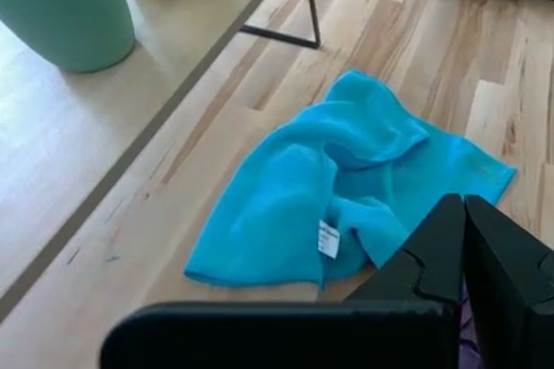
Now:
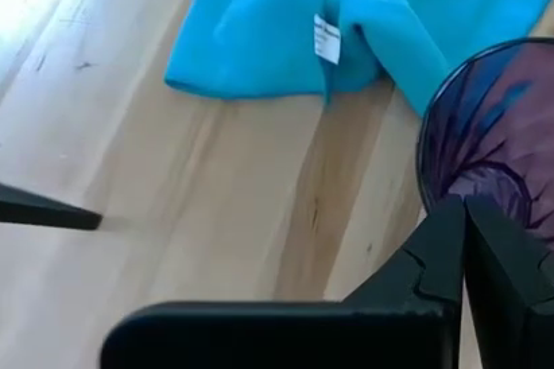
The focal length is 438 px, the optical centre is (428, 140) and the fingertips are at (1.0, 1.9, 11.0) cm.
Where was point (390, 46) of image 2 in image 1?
[377, 242]
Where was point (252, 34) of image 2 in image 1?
[264, 232]
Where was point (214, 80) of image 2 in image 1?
[227, 270]
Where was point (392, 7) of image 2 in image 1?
[380, 213]
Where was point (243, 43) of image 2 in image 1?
[255, 240]
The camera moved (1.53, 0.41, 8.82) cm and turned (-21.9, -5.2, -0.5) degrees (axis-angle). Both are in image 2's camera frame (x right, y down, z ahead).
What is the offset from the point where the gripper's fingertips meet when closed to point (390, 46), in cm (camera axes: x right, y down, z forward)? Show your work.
Same point in image 1: (377, 242)
Lens distortion: small
Without the rotation = (377, 242) rotated by (21.9, 5.2, 0.5) degrees = (418, 72)
Disparity in x = 418 − 390 = 28 px
Pixels from centre = 418 − 428 = -10 px
Depth = (focal length × move right − pixels from centre × move ahead) / disparity = (438 × 1.53 − (-10) × 8.82) / 28 = (670.14 − (-88.2)) / 28 = 758.34 / 28 = 27.1 cm
Right of the camera = (x − centre x) × depth / focal length = (390 − 428) × 27.1 / 438 = -2.4 cm
Down from the camera = (y − centre y) × depth / focal length = (46 − 140) × 27.1 / 438 = -5.8 cm
Offset = (right, down, depth) − fingertips = (-2.4, -5.8, 27.1) − (1.0, 1.9, 11.0) = (-3.4, -7.7, 16.1) cm
Is that point where the fingertips would close? no
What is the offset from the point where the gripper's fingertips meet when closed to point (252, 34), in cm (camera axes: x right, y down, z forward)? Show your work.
Same point in image 1: (264, 232)
Lens distortion: small
Without the rotation = (264, 232) rotated by (21.9, 5.2, 0.5) degrees = (309, 61)
Disparity in x = 309 − 252 = 57 px
Pixels from centre = 309 − 428 = -119 px
Depth = (focal length × move right − pixels from centre × move ahead) / disparity = (438 × 1.53 − (-119) × 8.82) / 57 = (670.14 − (-1049.58)) / 57 = 1719.72 / 57 = 30.2 cm
Right of the camera = (x − centre x) × depth / focal length = (252 − 428) × 30.2 / 438 = -12.1 cm
Down from the camera = (y − centre y) × depth / focal length = (34 − 140) × 30.2 / 438 = -7.3 cm
Offset = (right, down, depth) − fingertips = (-12.1, -7.3, 30.2) − (1.0, 1.9, 11.0) = (-13.1, -9.2, 19.2) cm
Is that point where the fingertips would close? no
